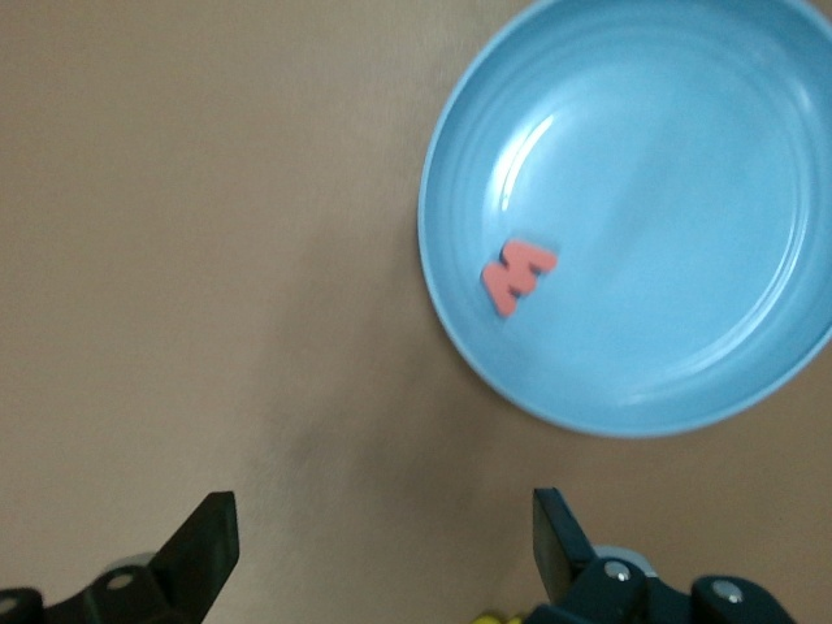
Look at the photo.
Q1. Tell me whether the jaws would still fall short of the blue plate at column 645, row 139 once pushed 140 millimeters along their axis. Reply YES or NO.
A1. NO

Q2. How far do the fingertips need to slide left or right to match up with the blue plate? [millimetres] Reply in plain English.
A2. Around 114 millimeters to the right.

Q3. Give the vertical distance between the gripper's pointing direction and the blue plate in the hand-mounted camera view. [millimetres] Reply in plain English.
A3. A correction of 131 millimeters up.

